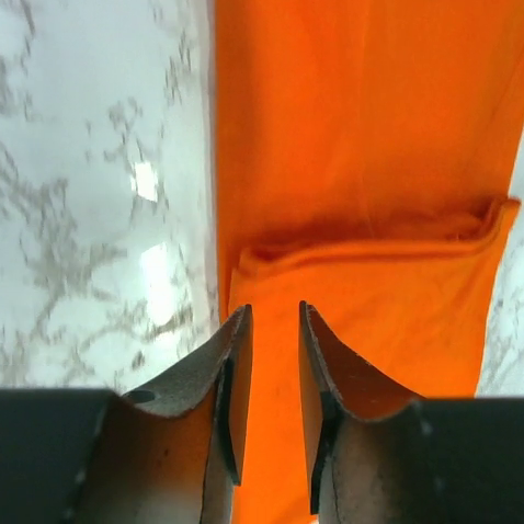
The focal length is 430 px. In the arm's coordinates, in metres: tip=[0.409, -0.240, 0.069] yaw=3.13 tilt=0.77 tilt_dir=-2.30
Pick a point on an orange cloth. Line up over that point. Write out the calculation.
Orange cloth: pixel (371, 113)
Where the gripper would land: (207, 270)
Offset right in the picture: about 0.087 m
Offset up in the picture: about 0.067 m
Picture right, in the arm's axes = (cos(yaw), sin(yaw)) = (cos(3.13), sin(3.13)) = (-1.000, 0.012)
Picture up, in the arm's axes = (-sin(yaw), cos(yaw)) = (-0.012, -1.000)
Move = offset right * picture right + offset up * picture up = 0.087 * (-1.000, 0.012) + 0.067 * (-0.012, -1.000) = (-0.088, -0.066) m
Target = tip + move = (0.409, -0.240) + (-0.088, -0.066) = (0.321, -0.306) m
Length of the move = sqrt((-0.088)^2 + (-0.066)^2) = 0.110 m
Lined up already (within 0.02 m)? 0.110 >= 0.02, so no
